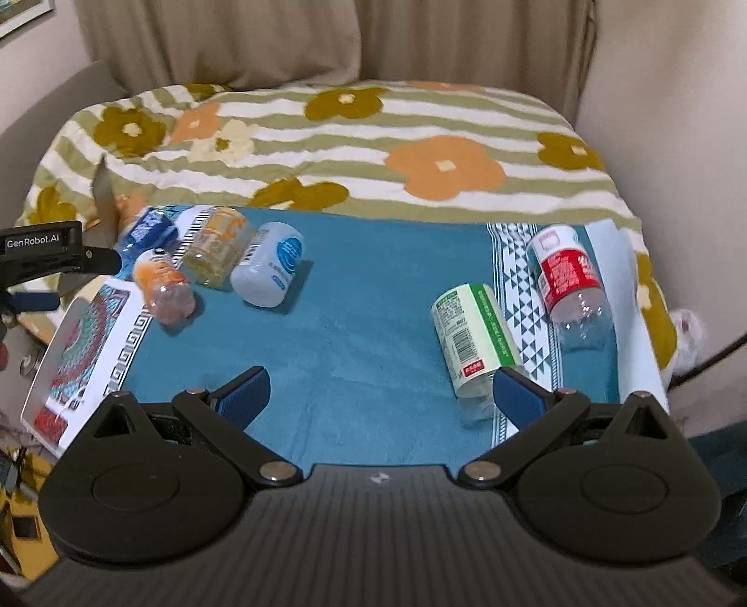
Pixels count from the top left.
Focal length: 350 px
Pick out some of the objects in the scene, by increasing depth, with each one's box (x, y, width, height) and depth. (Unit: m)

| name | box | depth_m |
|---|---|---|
| white plastic bottle | [530, 225, 82, 124] | 0.292 |
| white plastic bottle | [230, 222, 73, 86] | 0.320 |
| yellow plastic bottle | [182, 207, 73, 82] | 0.347 |
| blue labeled plastic bottle | [114, 207, 64, 67] | 0.377 |
| floral striped bedspread | [19, 81, 657, 288] | 0.834 |
| beige curtain | [75, 0, 286, 94] | 1.013 |
| beige curtain | [356, 0, 240, 121] | 1.026 |

